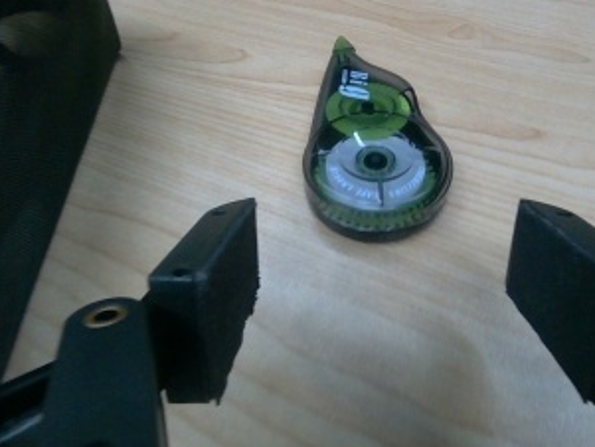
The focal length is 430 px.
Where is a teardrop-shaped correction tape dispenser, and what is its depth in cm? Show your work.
Location: (378, 161)
Opposite edges: (312, 128), (452, 163)
Apparent span = sqrt((452 - 312)^2 + (163 - 128)^2) = 144 px
Real span ≈ 5.0 cm
Depth = focal length * real span / apparent span = 430 * 5.0 / 144 = 14.9 cm
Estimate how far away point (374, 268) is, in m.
0.133
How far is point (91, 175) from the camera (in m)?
0.158
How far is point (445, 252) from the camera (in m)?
0.135
